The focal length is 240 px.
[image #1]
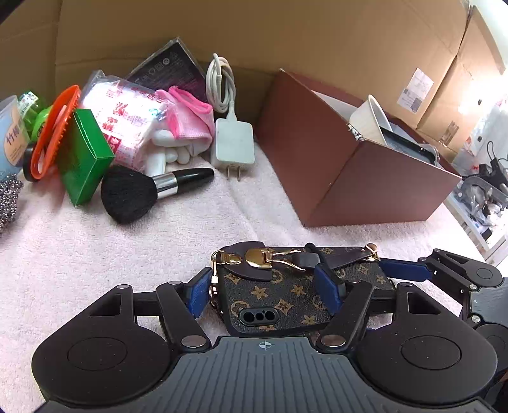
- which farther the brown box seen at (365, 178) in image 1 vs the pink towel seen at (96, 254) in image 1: The brown box
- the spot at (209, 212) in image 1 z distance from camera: 207 mm
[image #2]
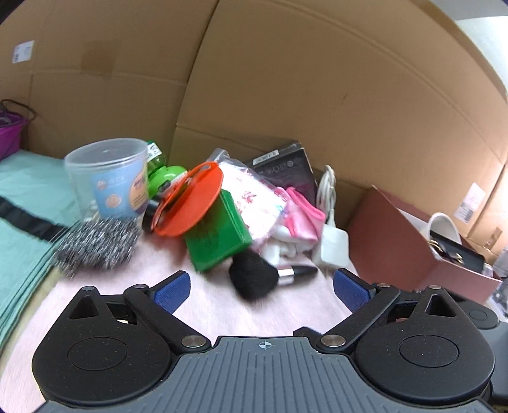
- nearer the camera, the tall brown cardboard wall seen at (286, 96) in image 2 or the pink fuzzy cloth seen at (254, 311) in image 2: The pink fuzzy cloth
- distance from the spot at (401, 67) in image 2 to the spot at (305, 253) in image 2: 314 mm
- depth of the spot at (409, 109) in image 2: 292 mm
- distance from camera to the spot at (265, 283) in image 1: 137 mm
